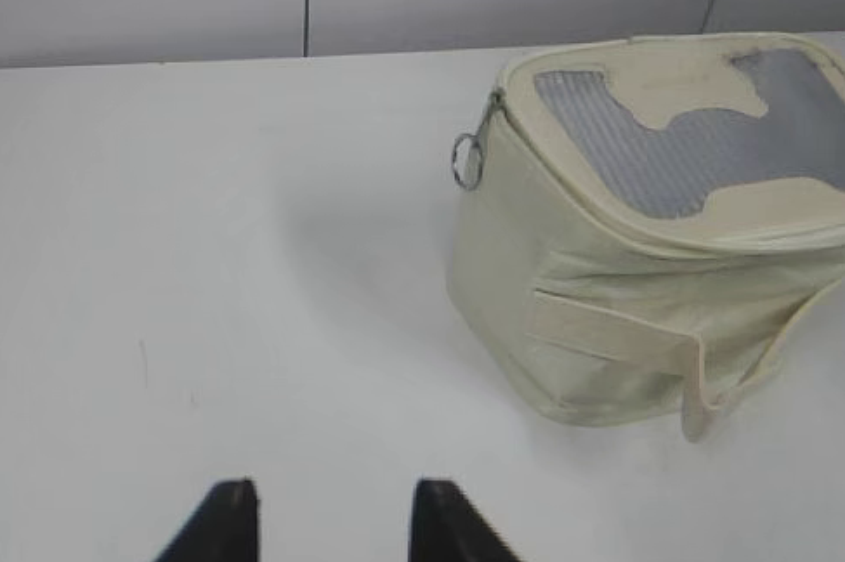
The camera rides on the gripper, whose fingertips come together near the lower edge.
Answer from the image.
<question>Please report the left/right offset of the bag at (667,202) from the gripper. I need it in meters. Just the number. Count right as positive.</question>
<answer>0.142</answer>
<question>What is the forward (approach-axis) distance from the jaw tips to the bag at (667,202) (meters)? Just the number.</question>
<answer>0.250</answer>
